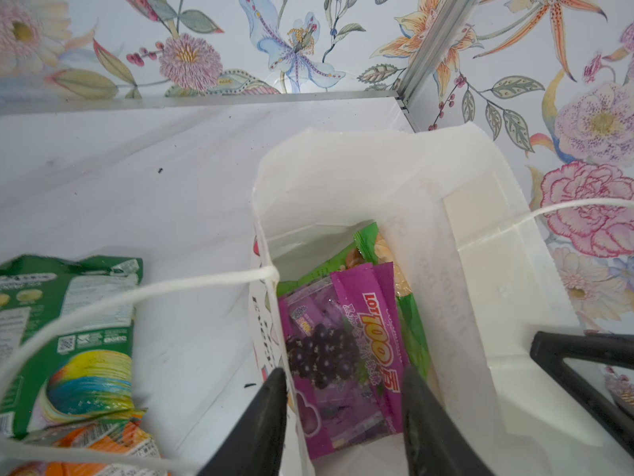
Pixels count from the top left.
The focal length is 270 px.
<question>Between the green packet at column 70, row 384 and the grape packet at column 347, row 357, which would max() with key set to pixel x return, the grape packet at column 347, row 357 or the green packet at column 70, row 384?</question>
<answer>The grape packet.</answer>
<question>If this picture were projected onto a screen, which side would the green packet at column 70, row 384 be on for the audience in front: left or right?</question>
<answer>Left.</answer>
